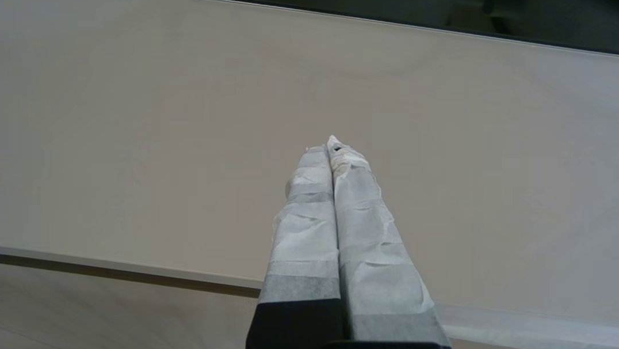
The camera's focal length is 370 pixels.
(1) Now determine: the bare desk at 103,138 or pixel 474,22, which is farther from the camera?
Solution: Pixel 474,22
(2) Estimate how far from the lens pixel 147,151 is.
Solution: 25.9 centimetres
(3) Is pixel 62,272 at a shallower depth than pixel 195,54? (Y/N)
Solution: Y
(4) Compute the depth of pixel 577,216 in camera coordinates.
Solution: 26.1 centimetres
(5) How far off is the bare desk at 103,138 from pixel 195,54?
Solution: 10.5 centimetres
